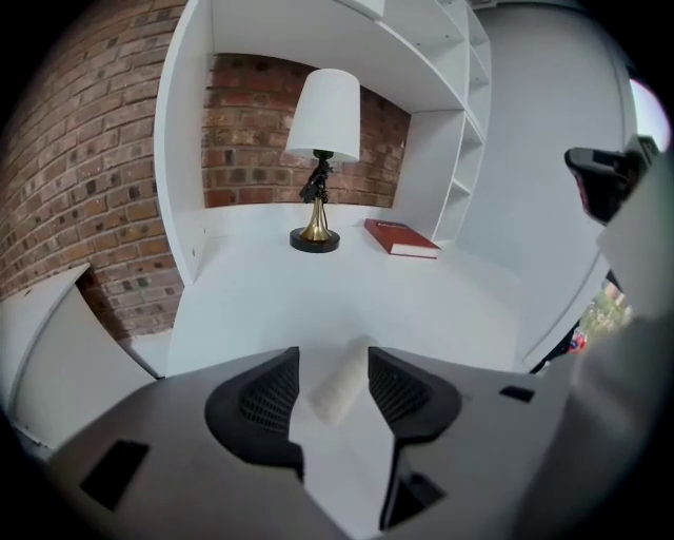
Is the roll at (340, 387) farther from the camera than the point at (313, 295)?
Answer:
no
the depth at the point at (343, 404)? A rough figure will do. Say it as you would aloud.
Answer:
twelve centimetres
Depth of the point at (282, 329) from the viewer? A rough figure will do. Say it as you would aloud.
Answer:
eighteen centimetres
